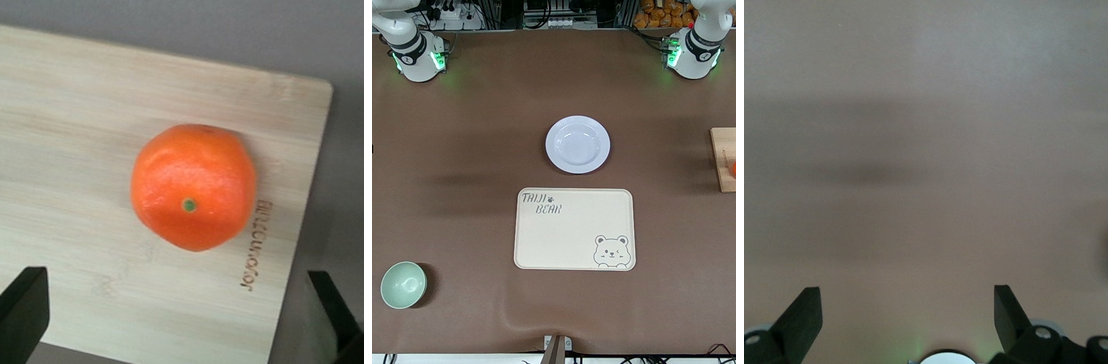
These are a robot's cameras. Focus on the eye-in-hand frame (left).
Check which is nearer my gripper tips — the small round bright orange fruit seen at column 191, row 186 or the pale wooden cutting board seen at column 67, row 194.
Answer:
small round bright orange fruit
